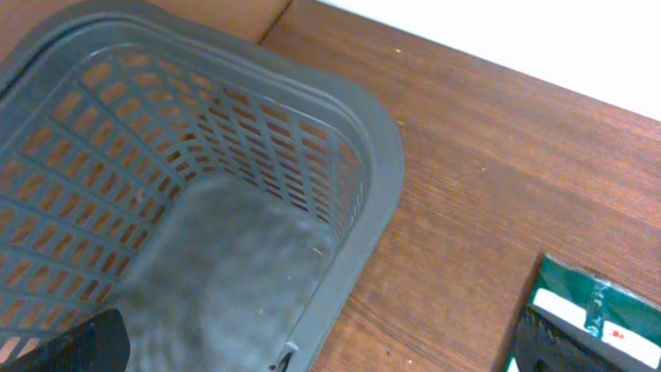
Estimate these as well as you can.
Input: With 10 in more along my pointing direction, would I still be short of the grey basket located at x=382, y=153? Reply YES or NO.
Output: NO.
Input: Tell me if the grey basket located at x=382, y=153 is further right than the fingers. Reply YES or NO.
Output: YES.
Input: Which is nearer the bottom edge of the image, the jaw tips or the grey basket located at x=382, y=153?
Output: The jaw tips.
